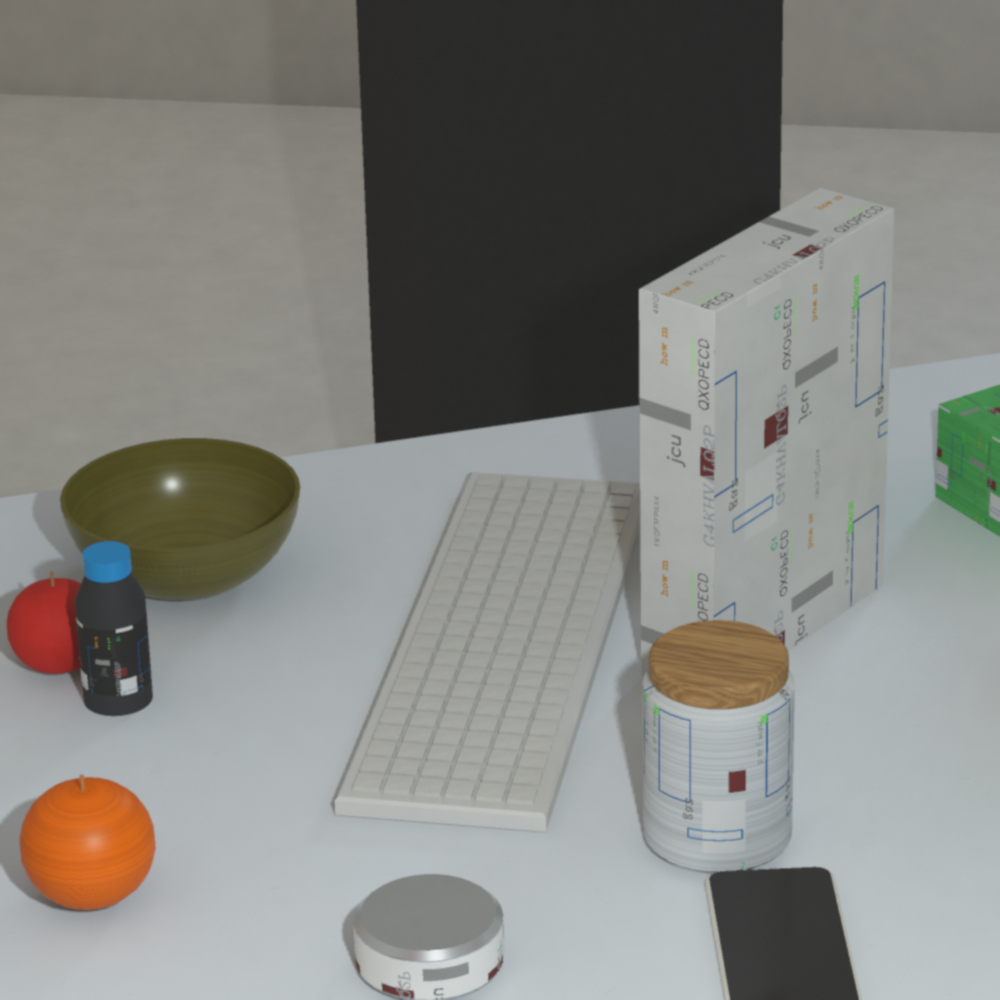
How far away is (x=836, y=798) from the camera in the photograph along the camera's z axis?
2269 millimetres

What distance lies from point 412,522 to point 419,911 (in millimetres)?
532

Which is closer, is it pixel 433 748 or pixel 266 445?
pixel 433 748

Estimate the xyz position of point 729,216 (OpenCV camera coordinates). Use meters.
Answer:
(0.214, -0.265, 3.476)

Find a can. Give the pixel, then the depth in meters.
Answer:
[429, 937], 2.086 meters

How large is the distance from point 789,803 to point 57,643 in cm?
49.9

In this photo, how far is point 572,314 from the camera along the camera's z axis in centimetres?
347.9

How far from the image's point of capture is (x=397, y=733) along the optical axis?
2.315 metres

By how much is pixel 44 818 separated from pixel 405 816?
23.0 centimetres

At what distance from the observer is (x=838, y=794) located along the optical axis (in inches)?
89.47

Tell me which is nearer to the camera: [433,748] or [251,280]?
[433,748]

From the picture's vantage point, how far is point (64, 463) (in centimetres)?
444.6

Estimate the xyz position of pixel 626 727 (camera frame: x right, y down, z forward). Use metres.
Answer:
(0.080, 0.143, 2.347)

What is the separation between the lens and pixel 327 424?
4522 millimetres

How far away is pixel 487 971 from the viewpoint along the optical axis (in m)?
2.096

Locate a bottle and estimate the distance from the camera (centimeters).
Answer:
(112, 633), 234.5 centimeters

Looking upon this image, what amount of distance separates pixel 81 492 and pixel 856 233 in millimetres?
569

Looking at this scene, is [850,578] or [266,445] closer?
[850,578]

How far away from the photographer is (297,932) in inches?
84.85
